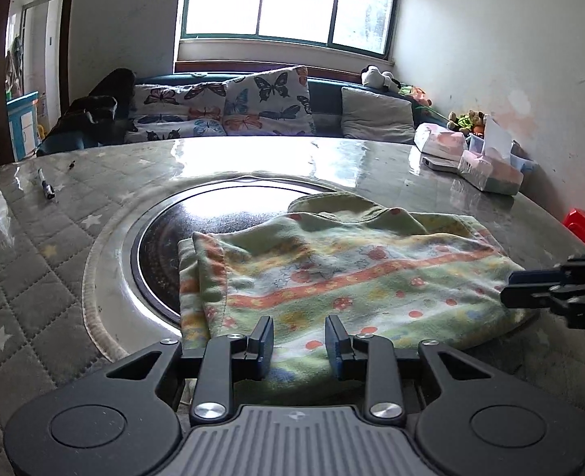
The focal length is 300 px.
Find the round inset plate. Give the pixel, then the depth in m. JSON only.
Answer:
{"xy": [154, 250], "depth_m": 0.246}

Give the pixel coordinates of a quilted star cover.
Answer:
(33,274)

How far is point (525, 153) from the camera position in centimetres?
148.0

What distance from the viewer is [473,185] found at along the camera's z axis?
19.81 inches

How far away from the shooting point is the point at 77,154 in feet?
1.421

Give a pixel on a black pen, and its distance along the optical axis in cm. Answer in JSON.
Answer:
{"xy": [47, 185], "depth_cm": 30.6}

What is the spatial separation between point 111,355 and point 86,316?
1.70 inches

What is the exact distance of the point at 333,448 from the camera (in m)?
0.047

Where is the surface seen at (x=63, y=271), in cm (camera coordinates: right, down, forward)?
(-19.5, 2.6, 20.1)

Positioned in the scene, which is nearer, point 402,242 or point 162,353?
point 162,353

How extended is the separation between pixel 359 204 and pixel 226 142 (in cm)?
30.1

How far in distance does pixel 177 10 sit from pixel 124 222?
198.0 centimetres

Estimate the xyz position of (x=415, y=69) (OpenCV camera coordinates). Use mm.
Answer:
(1159, -1619, 2373)

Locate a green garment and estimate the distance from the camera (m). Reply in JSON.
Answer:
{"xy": [337, 274], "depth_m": 0.214}

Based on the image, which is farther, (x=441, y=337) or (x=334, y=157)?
(x=334, y=157)

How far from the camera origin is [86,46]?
133.8 cm

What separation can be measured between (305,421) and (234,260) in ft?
0.565

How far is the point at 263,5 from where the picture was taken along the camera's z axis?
215.4 cm

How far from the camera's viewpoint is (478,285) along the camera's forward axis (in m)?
0.210

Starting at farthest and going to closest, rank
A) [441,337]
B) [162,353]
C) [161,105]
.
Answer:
[161,105] > [441,337] > [162,353]

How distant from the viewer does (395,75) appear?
2.682m
